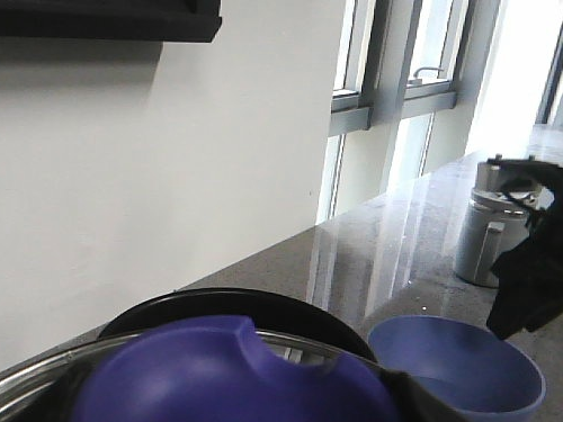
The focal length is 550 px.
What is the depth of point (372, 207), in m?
1.05
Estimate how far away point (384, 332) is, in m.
0.53
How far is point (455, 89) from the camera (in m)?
2.27
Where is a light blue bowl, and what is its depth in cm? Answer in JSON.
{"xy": [468, 368], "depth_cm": 53.7}
